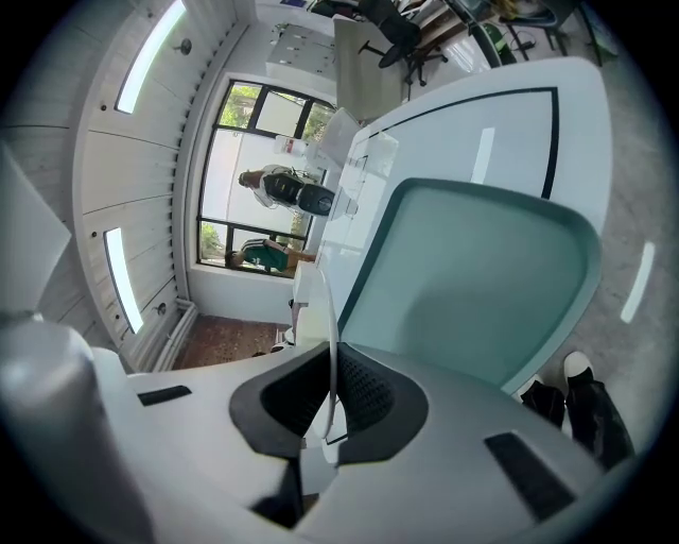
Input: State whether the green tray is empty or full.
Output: The green tray is empty.
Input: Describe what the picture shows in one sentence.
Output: A gripper holds a thin white object beside a green tray on a white table, in a bright room with people near the windows.
Input: Is the spot at (444, 243) or the point at (477, 287) the nearer one?
Output: the point at (477, 287)
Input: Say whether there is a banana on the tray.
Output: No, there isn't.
